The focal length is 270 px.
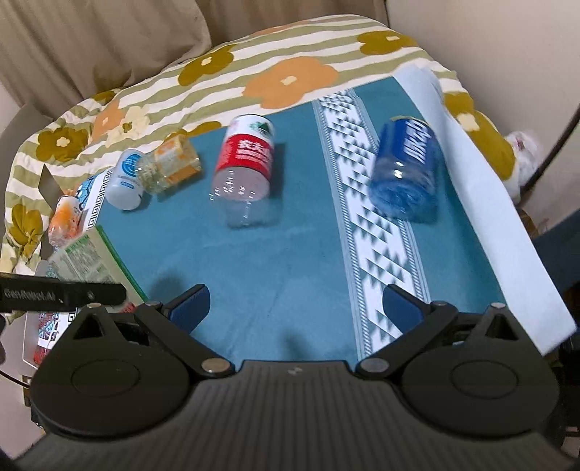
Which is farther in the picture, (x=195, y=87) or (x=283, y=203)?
(x=195, y=87)

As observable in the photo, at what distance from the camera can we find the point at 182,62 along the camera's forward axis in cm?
107.5

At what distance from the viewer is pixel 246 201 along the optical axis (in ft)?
0.904

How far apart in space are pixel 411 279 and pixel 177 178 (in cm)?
30.3

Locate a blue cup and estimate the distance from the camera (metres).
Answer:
(406,170), 0.212 metres

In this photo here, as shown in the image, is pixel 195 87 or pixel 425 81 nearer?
pixel 425 81

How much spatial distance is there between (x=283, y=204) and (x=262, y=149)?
0.211 feet

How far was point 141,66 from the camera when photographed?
1.146m

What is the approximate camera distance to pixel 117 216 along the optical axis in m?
0.364

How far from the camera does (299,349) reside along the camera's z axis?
0.711ft

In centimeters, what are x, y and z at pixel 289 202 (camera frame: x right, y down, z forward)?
(-0.5, -2.2, 29.6)

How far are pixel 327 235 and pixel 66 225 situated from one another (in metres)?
0.429

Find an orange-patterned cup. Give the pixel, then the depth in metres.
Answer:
[170,167], 0.317 metres

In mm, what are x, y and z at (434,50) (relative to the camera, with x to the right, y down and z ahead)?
(554, -681, 799)

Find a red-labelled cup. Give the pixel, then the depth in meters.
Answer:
(243, 167), 0.260 meters

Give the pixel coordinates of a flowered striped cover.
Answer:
(254, 62)

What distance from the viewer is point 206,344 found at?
0.238 metres

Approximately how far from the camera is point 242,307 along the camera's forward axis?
0.250m

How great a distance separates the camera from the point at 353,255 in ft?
0.816

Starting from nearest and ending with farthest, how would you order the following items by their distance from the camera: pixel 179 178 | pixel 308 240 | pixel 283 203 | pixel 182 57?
1. pixel 308 240
2. pixel 283 203
3. pixel 179 178
4. pixel 182 57

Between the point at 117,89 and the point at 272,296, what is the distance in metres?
1.681

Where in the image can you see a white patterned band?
[366, 203]

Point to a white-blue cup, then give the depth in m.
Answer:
[125,181], 0.319 m
